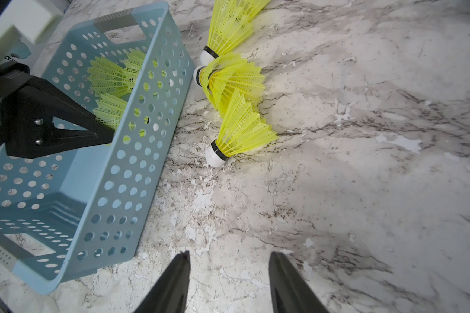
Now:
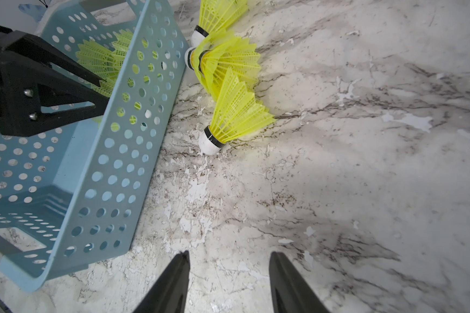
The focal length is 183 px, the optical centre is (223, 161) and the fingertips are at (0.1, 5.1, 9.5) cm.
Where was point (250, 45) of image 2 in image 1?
[256, 67]
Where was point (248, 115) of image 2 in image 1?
[253, 133]
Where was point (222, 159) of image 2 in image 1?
[227, 172]
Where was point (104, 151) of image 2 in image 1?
[116, 161]
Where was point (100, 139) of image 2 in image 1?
[113, 150]
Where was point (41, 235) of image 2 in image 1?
[50, 240]
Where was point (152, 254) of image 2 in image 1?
[157, 261]
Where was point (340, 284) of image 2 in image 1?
[337, 294]
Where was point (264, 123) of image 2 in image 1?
[268, 140]
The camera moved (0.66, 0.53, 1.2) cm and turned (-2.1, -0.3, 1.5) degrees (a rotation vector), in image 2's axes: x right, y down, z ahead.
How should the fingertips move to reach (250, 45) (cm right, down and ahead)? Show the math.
Same point in image 1: (256, 67)
Lens distortion: small
Without the rotation = (256, 67) rotated by (2.1, 0.3, -1.5) degrees = (255, 57)
Parallax in y = 57 - 45 = 12 px
Pixels from centre = 57 - 161 = -104 px
Depth = (focal length * move down - pixels from centre * move ahead) / parallax = (183 * 0.53 - (-104) * 1.2) / 12 = (96.99 - (-124.8)) / 12 = 221.79 / 12 = 18.5 cm
Right of the camera ≈ 2.7 cm
Down from the camera ≈ -11.0 cm
From the fingertips = (right, down, depth) - fingertips = (2.7, -11.0, 18.5) - (0.1, 5.1, 9.5) = (2.6, -16.1, 9.0) cm
Between the fingers? no
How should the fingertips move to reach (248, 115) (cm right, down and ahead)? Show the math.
Same point in image 1: (253, 133)
Lens distortion: small, but non-square pixels can throw off triangulation
Estimated depth ≈ 15.9 cm
Right of the camera ≈ 2.2 cm
Down from the camera ≈ -3.7 cm
From the fingertips = (right, down, depth) - fingertips = (2.2, -3.7, 15.9) - (0.1, 5.1, 9.5) = (2.1, -8.8, 6.4) cm
Between the fingers? no
